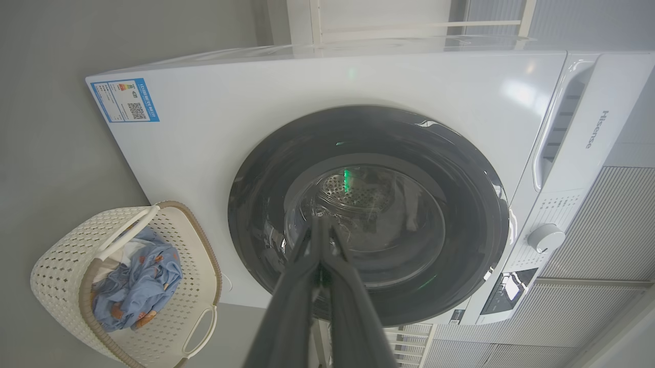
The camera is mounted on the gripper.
The width of the blue label sticker at column 126, row 104 is 64 millimeters.
The depth at the soft blue garment at column 133, row 285 is 371 millimeters.
